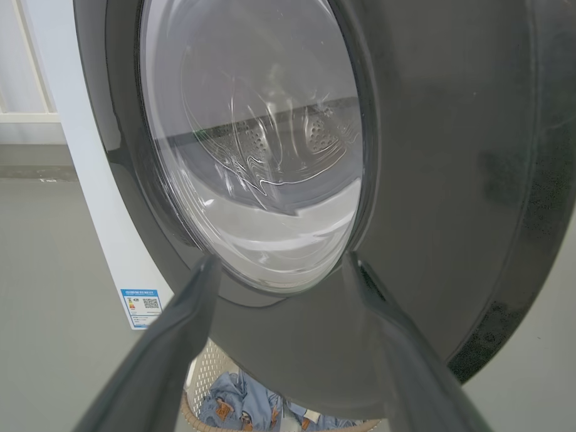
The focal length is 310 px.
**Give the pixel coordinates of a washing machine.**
(78,145)

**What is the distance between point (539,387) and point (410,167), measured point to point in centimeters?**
approximately 69.1 cm

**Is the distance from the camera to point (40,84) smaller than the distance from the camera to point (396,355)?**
no

